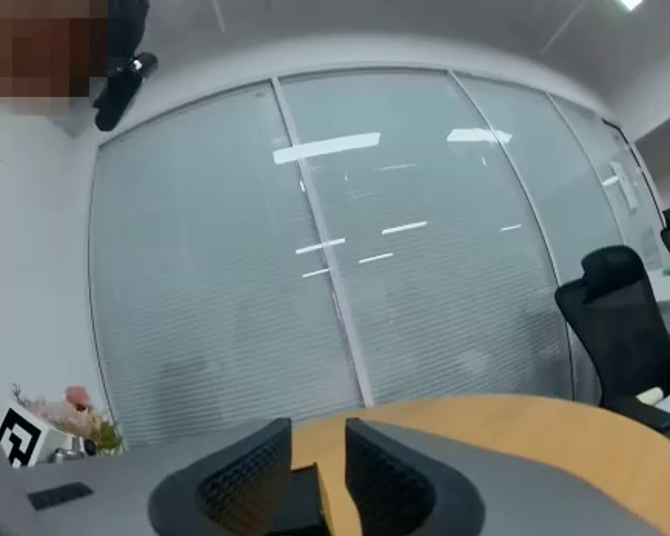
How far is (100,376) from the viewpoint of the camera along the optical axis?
0.636 meters

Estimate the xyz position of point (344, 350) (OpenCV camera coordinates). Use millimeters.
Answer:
(37, 295, 804)

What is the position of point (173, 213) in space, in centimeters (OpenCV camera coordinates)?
(-68.5, -25.8, 87.2)

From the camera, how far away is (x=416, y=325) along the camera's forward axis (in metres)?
0.854

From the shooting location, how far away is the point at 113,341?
2.302 feet

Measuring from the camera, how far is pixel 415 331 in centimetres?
84.8

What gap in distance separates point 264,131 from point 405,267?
2.885ft

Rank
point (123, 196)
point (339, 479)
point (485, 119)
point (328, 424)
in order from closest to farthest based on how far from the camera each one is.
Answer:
point (339, 479) → point (328, 424) → point (123, 196) → point (485, 119)

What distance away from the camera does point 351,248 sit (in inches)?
35.41

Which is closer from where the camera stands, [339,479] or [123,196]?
[339,479]

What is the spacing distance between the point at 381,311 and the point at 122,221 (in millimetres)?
1223

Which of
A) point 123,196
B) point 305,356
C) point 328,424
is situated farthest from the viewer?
point 123,196

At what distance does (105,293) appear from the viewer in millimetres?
752

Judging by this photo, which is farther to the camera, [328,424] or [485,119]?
[485,119]

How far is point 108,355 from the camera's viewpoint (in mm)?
682

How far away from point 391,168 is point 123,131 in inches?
57.52

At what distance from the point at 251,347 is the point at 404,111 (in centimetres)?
133.2

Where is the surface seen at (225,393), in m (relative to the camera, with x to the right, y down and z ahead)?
(-0.394, 0.448, 0.706)

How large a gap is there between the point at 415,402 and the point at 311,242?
2.199ft

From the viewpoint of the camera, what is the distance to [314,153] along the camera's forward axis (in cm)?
99.5

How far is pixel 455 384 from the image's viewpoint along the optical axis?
815 millimetres

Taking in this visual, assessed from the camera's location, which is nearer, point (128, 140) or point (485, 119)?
point (128, 140)

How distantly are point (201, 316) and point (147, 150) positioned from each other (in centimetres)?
94.7
